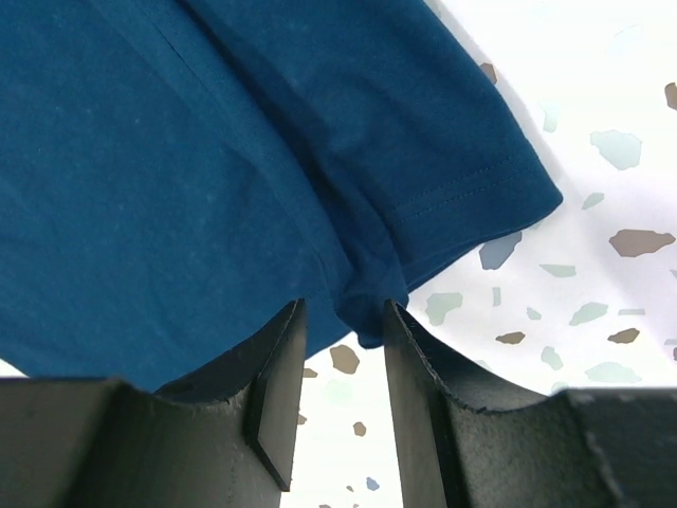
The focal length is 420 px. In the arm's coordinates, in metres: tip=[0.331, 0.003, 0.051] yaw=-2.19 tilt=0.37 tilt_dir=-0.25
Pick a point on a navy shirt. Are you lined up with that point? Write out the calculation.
Navy shirt: pixel (212, 160)
Spot straight below the gripper: (353, 266)
Offset right in the picture ≈ -0.061 m
Offset up in the picture ≈ 0.040 m
Picture right, in the arm's axes = (cos(yaw), sin(yaw)) = (cos(-2.19), sin(-2.19)) = (-0.580, -0.814)
Picture up, in the arm's axes = (-sin(yaw), cos(yaw)) = (0.814, -0.580)
Move = offset right · picture right + offset up · picture up = -0.061 · (-0.580, -0.814) + 0.040 · (0.814, -0.580) = (0.068, 0.026) m
Target = tip + move = (0.331, 0.003) + (0.068, 0.026) = (0.399, 0.029) m
Length of the move = √(0.068² + 0.026²) = 0.073 m
Lined up (within 0.02 m)? 0.073 ≥ 0.02, so no
